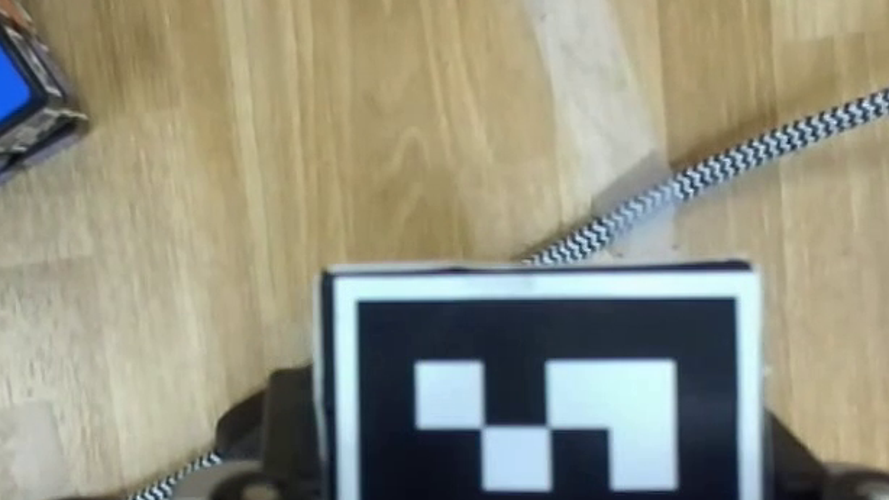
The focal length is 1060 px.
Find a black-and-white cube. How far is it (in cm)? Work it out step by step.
Pixel: (540, 390)
Edges: (332, 465), (762, 462)
Size in the image = √((762 - 332)² + (465 - 462)²) = 430 px
Real size ≈ 5.5 cm
Depth = focal length · real size / size in the image = 1060 · 5.5 / 430 = 13.6 cm
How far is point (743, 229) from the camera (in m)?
0.25
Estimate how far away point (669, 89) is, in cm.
25.0
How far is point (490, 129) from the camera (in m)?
0.25
